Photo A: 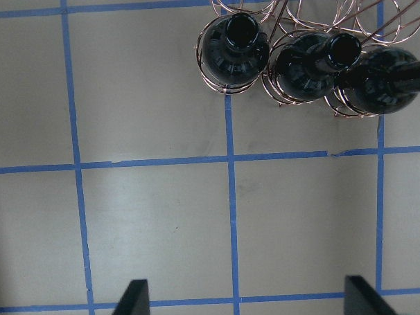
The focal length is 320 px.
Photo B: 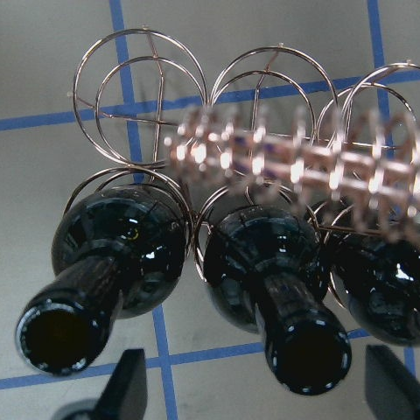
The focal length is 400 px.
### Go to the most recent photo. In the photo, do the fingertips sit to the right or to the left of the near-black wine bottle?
right

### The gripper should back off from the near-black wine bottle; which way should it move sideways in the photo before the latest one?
left

